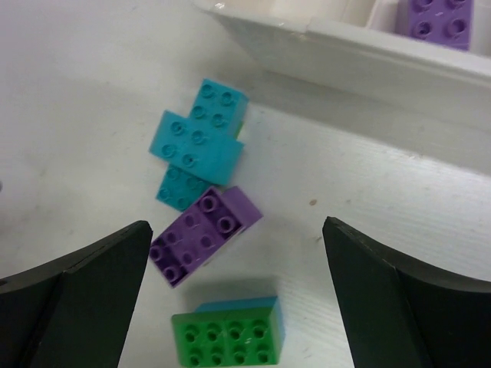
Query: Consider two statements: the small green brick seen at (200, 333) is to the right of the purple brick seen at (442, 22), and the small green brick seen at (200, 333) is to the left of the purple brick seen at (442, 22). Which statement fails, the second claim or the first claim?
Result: the first claim
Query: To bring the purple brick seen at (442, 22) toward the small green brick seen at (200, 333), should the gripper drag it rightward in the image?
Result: no
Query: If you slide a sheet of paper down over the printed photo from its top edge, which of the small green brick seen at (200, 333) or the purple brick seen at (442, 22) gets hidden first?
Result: the purple brick
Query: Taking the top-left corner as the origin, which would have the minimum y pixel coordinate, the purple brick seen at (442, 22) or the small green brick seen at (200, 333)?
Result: the purple brick
